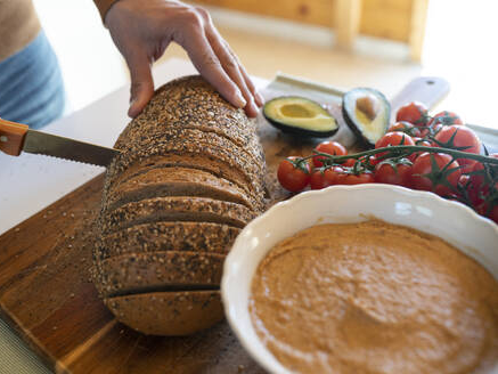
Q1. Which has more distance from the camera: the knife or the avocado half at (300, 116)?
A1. The avocado half.

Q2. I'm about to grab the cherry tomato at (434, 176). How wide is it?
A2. 3.7 cm.

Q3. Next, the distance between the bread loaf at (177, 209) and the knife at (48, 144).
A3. 14.0 cm.

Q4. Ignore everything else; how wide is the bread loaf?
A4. 11.2 cm.

